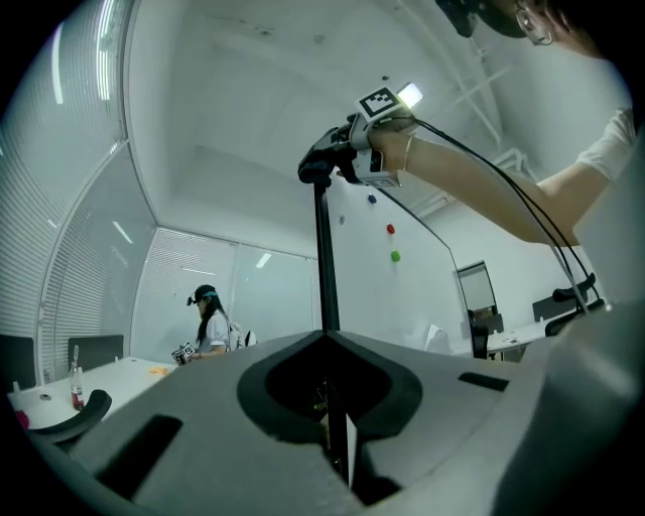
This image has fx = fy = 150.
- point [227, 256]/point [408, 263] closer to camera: Point [408, 263]
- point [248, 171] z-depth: 2.33 m
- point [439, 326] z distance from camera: 0.37 m
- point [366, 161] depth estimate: 0.22 m
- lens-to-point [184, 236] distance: 1.59 m
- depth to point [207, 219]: 1.77 m
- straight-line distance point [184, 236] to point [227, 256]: 0.65 m
